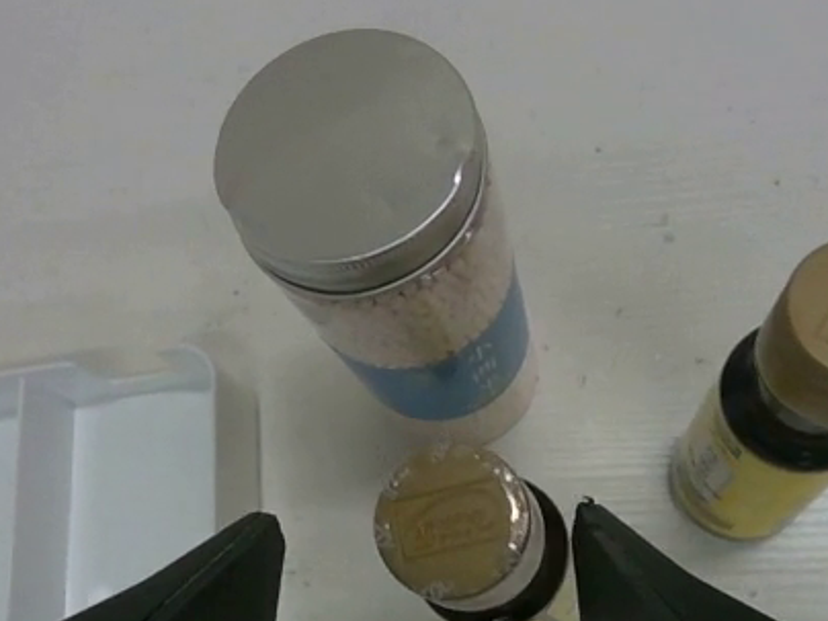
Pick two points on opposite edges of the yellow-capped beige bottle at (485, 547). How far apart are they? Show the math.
Physical size ≈ 2.8 cm
Edge pixels: (432, 610), (536, 488)
Size in pixels = √((536 - 432)² + (610 - 488)²) = 160 px
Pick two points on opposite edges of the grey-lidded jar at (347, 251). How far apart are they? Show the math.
Physical size ≈ 5.5 cm
Edge pixels: (265, 270), (500, 216)
Size in pixels = √((500 - 265)² + (270 - 216)²) = 241 px
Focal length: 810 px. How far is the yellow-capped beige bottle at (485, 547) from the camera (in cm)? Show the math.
Distance from the camera = focal length · physical size / size in pixels = 810 · 2.8 / 160 = 14.2 cm
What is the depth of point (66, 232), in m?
0.36
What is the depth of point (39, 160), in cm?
37.3
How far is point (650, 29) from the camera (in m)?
0.34
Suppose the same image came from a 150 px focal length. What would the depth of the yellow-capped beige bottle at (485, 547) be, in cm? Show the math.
Distance from the camera = focal length · physical size / size in pixels = 150 · 2.8 / 160 = 2.6 cm
